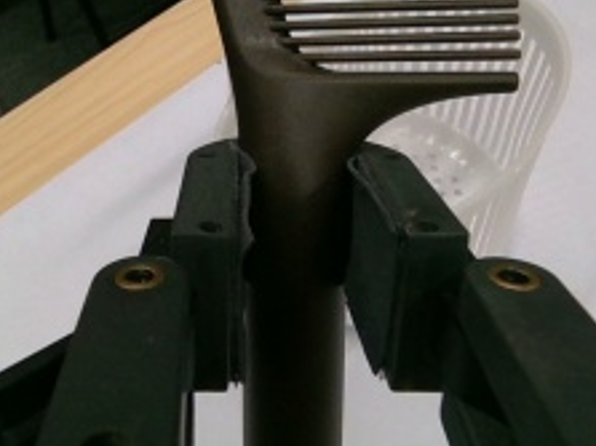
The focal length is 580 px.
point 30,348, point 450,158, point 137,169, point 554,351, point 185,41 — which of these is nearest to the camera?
point 554,351

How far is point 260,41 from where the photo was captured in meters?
0.10

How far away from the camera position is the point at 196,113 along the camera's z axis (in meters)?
0.34

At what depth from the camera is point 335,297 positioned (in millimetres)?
102

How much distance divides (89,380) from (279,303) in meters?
0.05

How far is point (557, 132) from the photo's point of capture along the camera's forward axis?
12.06 inches

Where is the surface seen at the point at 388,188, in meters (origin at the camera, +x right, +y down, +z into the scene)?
(0.014, -0.005, 0.090)

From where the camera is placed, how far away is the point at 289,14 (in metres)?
0.10

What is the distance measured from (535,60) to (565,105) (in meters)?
0.10

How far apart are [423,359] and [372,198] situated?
24 millimetres

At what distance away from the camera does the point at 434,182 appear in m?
0.29

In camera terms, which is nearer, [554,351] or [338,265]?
[554,351]

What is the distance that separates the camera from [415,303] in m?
0.08

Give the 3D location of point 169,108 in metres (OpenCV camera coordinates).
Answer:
(-0.078, -0.070, 0.345)

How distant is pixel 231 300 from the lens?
0.259ft

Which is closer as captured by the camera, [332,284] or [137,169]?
[332,284]

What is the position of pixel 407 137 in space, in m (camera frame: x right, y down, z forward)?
(0.056, -0.044, 0.301)

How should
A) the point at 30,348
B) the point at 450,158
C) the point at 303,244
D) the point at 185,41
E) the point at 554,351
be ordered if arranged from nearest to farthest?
the point at 554,351
the point at 303,244
the point at 30,348
the point at 450,158
the point at 185,41

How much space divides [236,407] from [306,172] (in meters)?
0.17

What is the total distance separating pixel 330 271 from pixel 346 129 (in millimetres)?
24

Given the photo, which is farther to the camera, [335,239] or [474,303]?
[335,239]

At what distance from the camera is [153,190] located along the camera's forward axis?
1.018 ft
